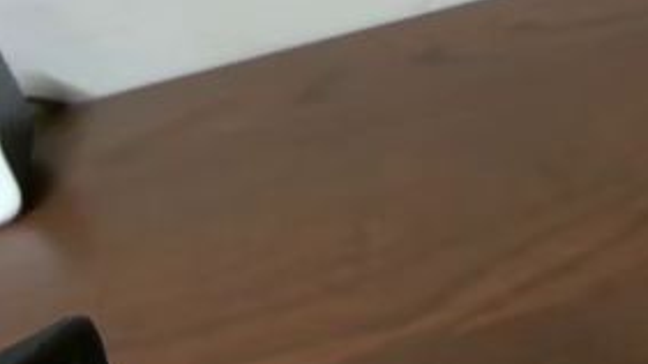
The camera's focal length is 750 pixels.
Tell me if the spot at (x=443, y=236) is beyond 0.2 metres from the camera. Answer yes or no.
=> yes
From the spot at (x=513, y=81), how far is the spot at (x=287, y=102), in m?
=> 0.164 metres
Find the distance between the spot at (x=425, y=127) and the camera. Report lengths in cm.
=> 47.5 centimetres
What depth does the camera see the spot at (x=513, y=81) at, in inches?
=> 19.4 inches
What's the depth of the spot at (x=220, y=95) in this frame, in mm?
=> 591 millimetres
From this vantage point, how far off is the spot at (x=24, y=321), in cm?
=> 42.8 centimetres
